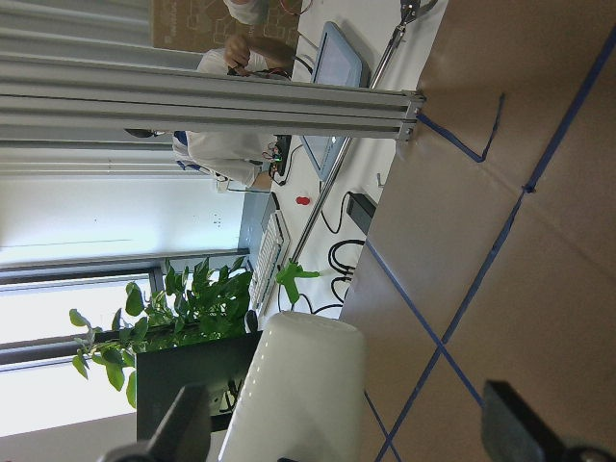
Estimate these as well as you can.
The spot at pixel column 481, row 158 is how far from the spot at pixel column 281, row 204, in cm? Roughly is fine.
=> approx. 90 cm
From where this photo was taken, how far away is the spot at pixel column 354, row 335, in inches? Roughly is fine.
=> approx. 7 in
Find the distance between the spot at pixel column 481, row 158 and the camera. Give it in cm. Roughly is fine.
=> approx. 53 cm
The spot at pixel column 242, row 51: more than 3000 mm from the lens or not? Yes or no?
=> no
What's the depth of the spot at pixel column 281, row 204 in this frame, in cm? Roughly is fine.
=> approx. 138 cm
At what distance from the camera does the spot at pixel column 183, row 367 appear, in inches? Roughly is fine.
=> approx. 42 in
